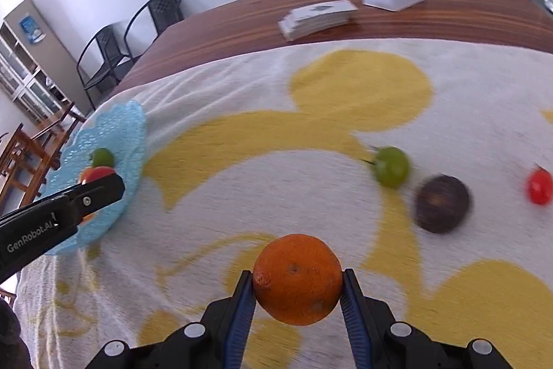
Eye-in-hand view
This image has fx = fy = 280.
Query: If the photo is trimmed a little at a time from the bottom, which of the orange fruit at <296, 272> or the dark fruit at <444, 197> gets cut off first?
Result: the orange fruit
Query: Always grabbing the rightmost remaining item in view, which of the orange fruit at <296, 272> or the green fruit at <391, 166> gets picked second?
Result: the orange fruit
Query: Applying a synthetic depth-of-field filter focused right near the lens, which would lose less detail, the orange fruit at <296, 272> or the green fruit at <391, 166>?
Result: the orange fruit
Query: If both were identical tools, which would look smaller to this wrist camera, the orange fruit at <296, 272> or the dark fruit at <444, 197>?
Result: the dark fruit
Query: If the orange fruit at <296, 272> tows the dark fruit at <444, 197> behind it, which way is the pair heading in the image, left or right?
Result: left
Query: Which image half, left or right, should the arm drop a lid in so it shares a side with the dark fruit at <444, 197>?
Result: right
